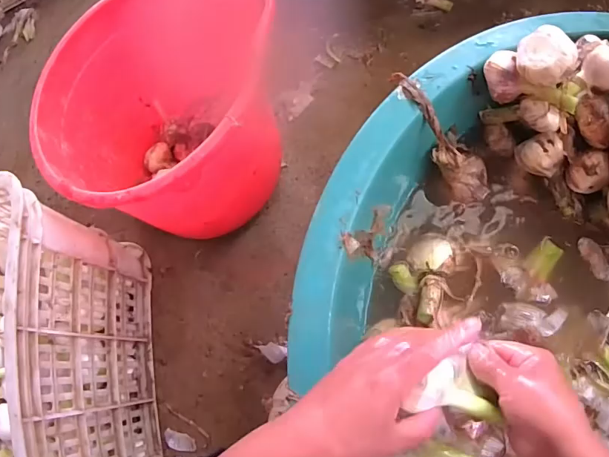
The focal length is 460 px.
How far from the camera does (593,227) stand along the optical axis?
0.452 meters

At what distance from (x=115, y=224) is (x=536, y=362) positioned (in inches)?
23.71

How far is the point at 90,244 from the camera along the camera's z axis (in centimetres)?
49.3

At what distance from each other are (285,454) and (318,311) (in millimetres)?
135

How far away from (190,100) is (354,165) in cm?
33.7

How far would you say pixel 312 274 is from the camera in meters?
0.384

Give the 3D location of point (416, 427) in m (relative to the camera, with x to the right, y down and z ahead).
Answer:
(0.069, 0.136, 0.282)

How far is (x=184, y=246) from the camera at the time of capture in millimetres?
637

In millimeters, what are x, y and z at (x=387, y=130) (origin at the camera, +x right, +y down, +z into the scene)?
(75, -90, 408)

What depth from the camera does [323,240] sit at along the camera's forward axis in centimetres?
39.1

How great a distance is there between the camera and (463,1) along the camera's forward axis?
2.238 ft

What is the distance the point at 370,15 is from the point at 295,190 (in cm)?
33.0

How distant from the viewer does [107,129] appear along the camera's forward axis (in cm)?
55.7

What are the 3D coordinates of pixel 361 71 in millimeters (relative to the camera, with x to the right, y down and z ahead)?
(82, -238, 663)

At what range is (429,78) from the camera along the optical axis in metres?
0.418

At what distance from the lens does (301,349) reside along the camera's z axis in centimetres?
36.5
